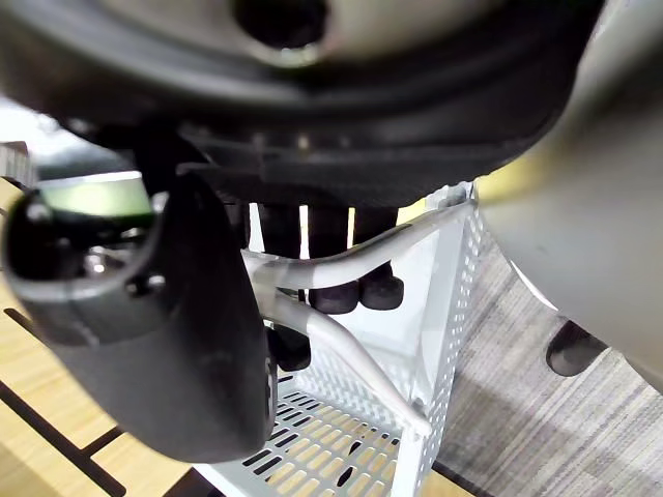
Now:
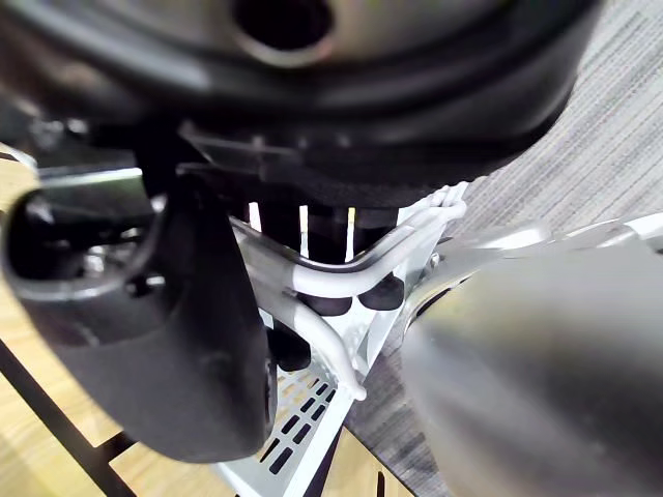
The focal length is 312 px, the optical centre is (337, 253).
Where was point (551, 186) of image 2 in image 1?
hidden
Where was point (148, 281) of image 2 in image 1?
on the gripper
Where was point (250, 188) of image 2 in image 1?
on the gripper
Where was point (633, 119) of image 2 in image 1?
hidden
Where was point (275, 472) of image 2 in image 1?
hidden
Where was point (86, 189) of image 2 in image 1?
moved
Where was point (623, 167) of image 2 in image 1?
hidden
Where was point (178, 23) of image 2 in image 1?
on the gripper
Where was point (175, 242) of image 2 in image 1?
on the gripper
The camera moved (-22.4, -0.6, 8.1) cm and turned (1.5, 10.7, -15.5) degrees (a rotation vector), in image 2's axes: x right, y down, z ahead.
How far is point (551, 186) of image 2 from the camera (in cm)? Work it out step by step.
Match in image 1: hidden, so can't triangulate
Depth ~ 57.9 cm
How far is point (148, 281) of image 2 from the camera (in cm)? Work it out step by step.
Match in image 1: it moves with the camera, so can't triangulate
Depth ~ 3.9 cm
